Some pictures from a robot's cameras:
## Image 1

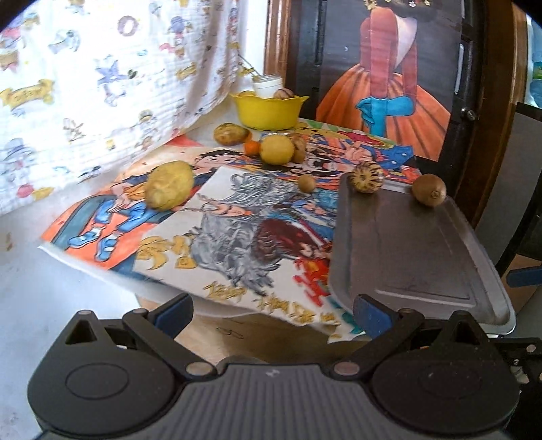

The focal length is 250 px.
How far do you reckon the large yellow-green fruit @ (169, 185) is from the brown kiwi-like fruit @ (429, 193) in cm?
35.4 cm
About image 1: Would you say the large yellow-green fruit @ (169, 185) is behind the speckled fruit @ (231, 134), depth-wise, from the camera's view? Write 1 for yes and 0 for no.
0
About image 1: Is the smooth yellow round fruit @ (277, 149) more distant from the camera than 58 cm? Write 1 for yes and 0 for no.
0
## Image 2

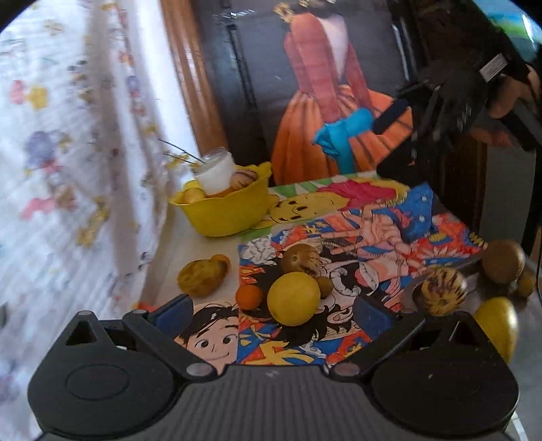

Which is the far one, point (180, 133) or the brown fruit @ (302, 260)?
point (180, 133)
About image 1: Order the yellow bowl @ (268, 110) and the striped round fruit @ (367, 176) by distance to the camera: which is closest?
the striped round fruit
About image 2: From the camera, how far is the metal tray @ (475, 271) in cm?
24.0 cm
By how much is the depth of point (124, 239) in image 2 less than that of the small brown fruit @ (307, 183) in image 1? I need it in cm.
5.0 cm
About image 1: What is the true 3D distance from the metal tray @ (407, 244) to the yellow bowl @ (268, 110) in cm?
48.5 cm
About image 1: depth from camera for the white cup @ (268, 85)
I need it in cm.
56.6 cm
